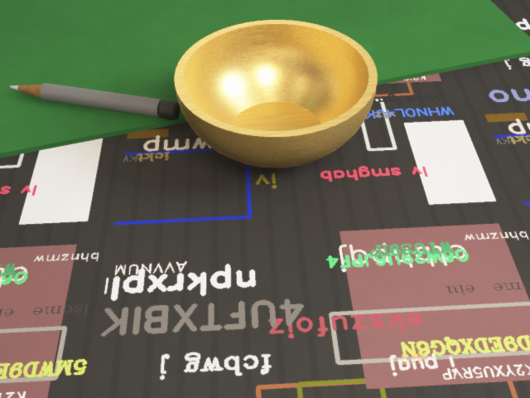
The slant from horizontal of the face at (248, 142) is 86°.
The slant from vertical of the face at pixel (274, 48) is 18°.
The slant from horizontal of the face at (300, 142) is 86°.
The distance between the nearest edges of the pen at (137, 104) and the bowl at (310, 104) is 16 millimeters.
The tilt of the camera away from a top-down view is 45°.
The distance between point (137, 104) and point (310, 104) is 87 millimeters.
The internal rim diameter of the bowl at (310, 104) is 83 millimeters.
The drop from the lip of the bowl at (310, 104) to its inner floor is 33 millimeters.
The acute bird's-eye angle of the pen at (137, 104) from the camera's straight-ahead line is 75°.
